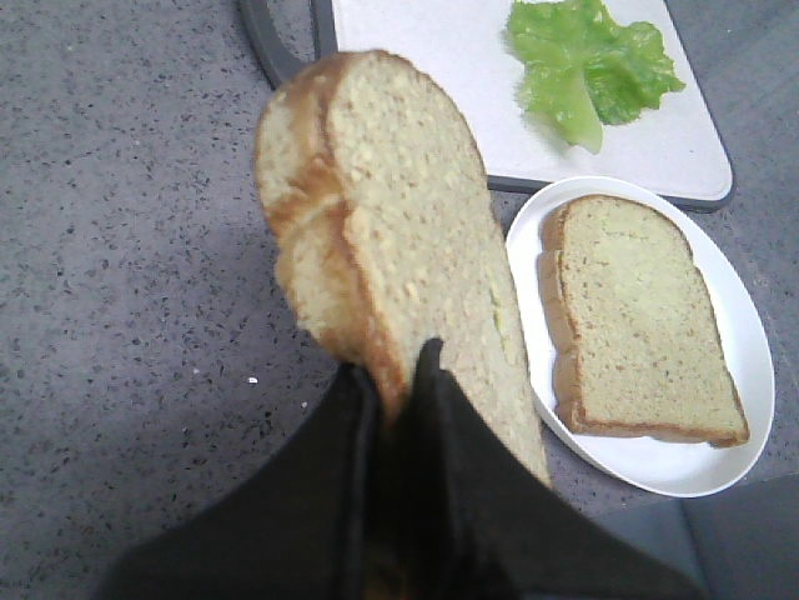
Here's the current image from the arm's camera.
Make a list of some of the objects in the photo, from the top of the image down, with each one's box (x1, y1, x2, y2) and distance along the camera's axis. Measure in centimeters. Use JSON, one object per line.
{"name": "white cutting board", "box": [331, 0, 733, 210], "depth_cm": 44.6}
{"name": "green lettuce leaf", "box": [507, 0, 684, 152], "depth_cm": 41.8}
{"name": "white plate", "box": [507, 176, 774, 498], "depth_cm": 32.6}

